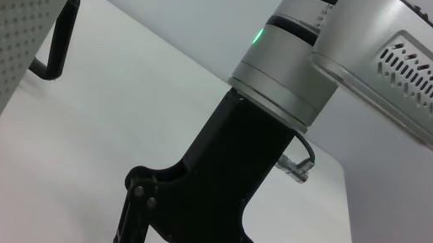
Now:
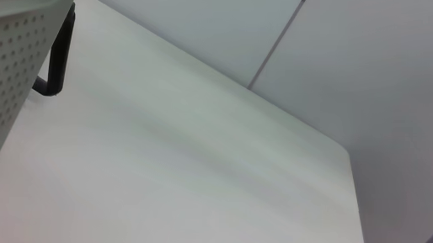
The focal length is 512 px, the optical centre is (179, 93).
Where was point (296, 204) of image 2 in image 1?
[287, 210]
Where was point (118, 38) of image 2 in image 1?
[121, 35]
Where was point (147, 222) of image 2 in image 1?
hidden
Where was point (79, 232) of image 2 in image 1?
[67, 212]
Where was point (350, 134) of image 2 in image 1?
[346, 149]
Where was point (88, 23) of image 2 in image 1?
[92, 18]
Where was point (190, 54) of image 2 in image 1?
[192, 58]
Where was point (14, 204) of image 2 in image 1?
[4, 179]
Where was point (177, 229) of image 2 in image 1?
hidden
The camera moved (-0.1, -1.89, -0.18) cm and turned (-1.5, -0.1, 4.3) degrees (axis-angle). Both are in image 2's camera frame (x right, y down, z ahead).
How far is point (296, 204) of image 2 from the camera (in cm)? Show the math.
Same point in image 1: (287, 210)
Lens distortion: small
With the camera's turn undone = (287, 210) rotated by (1.5, 0.1, -4.3) degrees = (295, 188)
Disparity in y = 188 - 204 = -16 px
Pixels from centre = 188 - 93 = 95 px
Depth = (focal length × move down - pixels from centre × move ahead) / disparity = (512 × (-1.89) - 95 × (-0.18)) / (-16) = (-967.68 - (-17.1)) / (-16) = -950.58 / (-16) = 59.4 cm
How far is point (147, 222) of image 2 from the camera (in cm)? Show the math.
Same point in image 1: hidden, so can't triangulate
Estimated depth ≈ 41.8 cm
